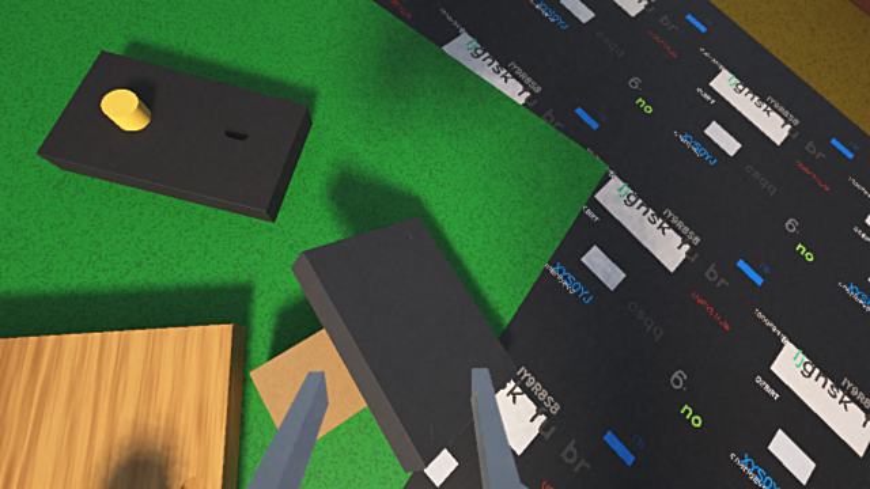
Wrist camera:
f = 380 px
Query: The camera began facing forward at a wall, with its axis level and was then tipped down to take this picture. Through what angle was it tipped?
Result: 72°
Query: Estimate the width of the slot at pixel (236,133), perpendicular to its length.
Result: 0.9 cm
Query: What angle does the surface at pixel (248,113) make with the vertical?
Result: 90°
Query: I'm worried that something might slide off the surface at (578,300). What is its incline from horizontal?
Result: 0°
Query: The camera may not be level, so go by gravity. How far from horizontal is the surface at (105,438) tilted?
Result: 0°
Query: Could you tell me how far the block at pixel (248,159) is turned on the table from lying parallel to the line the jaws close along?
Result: 14°
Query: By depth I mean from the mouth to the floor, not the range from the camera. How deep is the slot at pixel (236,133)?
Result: 0.6 cm
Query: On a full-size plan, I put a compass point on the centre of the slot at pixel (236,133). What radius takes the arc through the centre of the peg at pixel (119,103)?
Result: 7.3 cm
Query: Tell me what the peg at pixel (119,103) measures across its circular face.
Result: 2.3 cm
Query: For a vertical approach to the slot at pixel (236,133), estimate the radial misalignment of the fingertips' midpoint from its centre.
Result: 21.1 cm
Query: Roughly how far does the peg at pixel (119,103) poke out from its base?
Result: 1.6 cm
